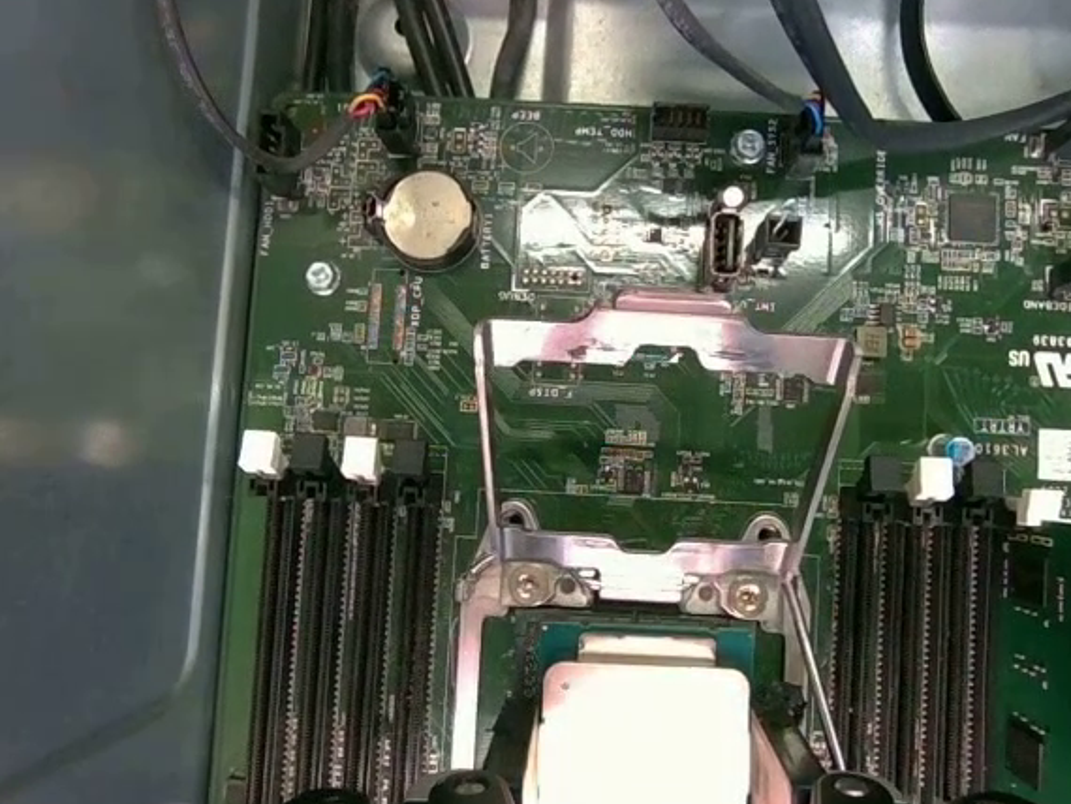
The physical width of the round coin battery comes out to 2.1 centimeters.
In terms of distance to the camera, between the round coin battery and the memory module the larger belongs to the round coin battery.
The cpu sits 15.0 centimeters from the camera.
